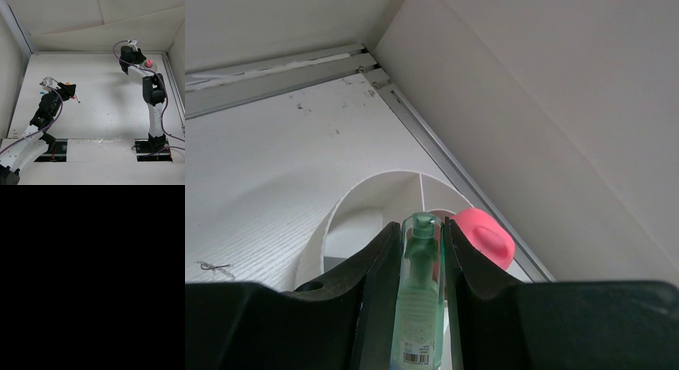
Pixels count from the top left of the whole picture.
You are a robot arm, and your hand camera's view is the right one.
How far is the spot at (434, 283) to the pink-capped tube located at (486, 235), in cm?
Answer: It's about 4.7 cm.
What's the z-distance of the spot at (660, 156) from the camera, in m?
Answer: 0.329 m or so.
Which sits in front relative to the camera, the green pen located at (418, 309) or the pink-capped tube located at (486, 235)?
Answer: The green pen sits closer.
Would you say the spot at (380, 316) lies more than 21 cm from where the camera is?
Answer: no
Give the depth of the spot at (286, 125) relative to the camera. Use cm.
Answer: 30.4 cm.
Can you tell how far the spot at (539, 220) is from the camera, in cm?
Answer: It's roughly 45.2 cm from the lens.
